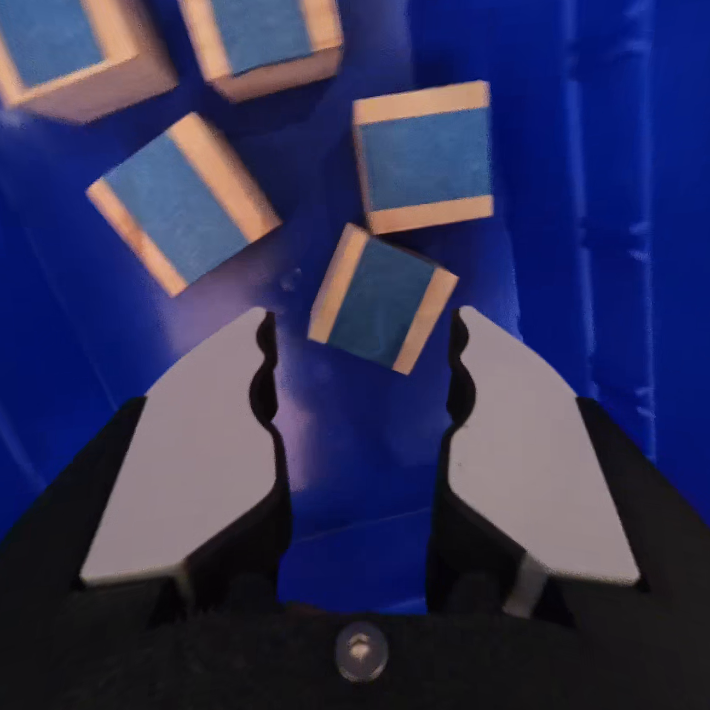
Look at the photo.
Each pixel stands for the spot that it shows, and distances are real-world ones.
direct distance pixel (427, 535)–pixel (623, 277) - 15 centimeters
sensor-to-pixel (47, 185) distance - 16 centimeters
pixel (702, 1) range from camera - 8 centimeters
foreground pick, pixel (623, 277) vs pixel (427, 535) - Pixel (623, 277)
